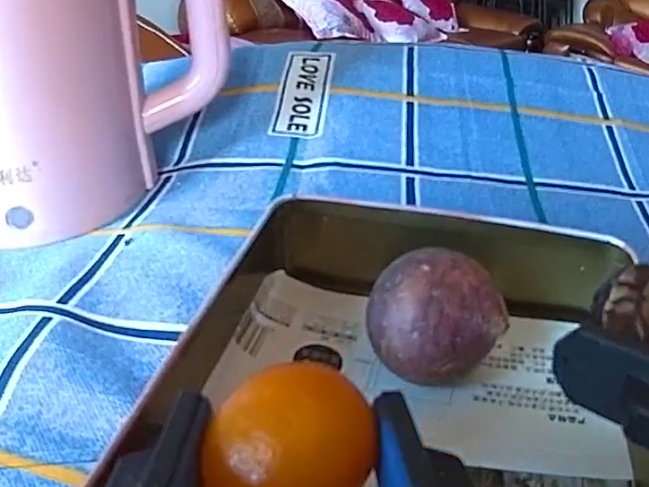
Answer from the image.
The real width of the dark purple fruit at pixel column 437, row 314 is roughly 48 millimeters.
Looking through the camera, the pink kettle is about 230 millimeters away.
